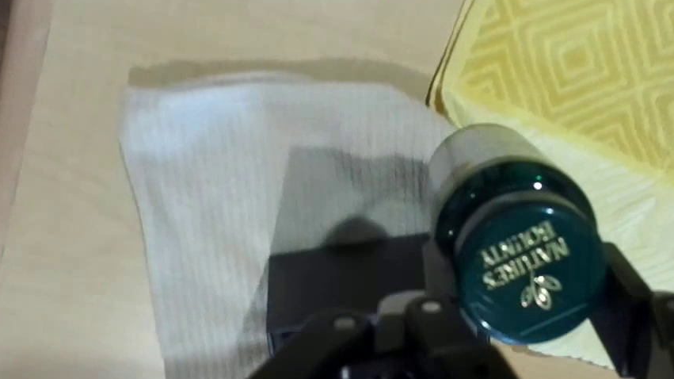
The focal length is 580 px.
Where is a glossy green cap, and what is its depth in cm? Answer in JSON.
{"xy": [529, 259], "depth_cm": 14.9}
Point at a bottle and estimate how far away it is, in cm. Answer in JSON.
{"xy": [515, 227], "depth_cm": 14.7}
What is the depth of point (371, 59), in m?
0.39
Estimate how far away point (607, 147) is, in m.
0.44
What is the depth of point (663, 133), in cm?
44.2
